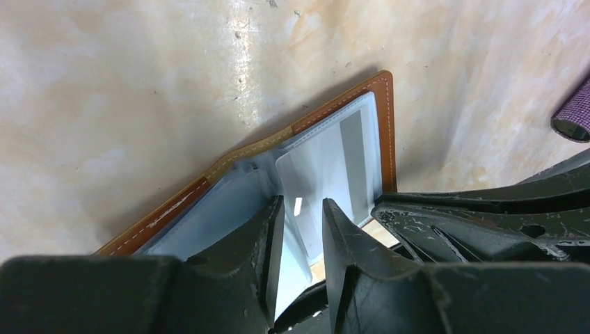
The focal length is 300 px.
Measured from the camera, the spot at pixel (563,132) is 30.3cm away.
From the camera's viewpoint, the closer of the spot at pixel (252,67) and the spot at pixel (312,232) is the spot at pixel (252,67).
With the spot at pixel (181,278) set to zero depth, the spot at pixel (40,82) sits at 4.9cm.
In terms of distance to the camera, between the spot at pixel (295,66) and the spot at pixel (374,180) the larger belongs to the spot at pixel (374,180).
The vector from the spot at pixel (312,232) to the spot at pixel (374,180) has a length of 4.9cm.
